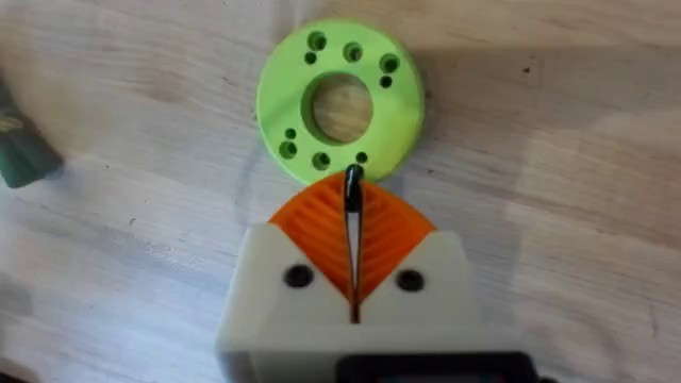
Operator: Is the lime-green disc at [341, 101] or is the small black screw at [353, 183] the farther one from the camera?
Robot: the lime-green disc
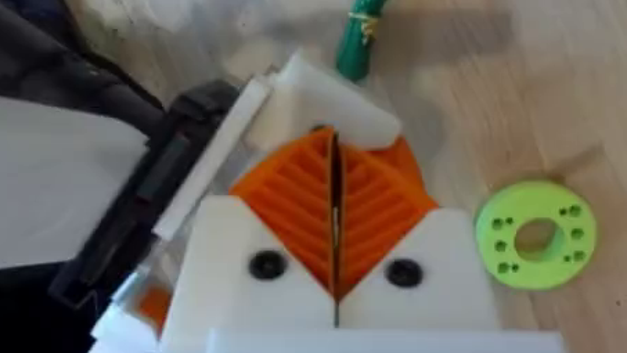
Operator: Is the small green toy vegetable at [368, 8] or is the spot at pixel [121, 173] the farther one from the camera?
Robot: the small green toy vegetable at [368, 8]
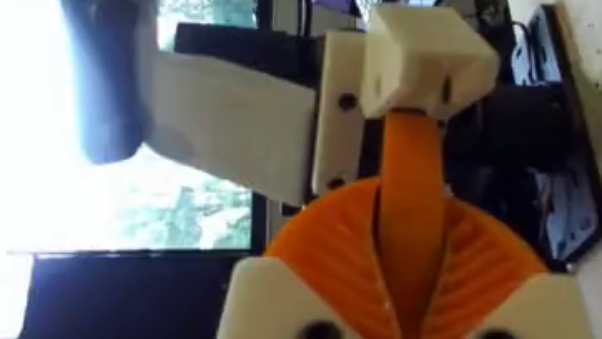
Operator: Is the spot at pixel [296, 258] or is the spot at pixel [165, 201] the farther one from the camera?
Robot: the spot at pixel [165, 201]
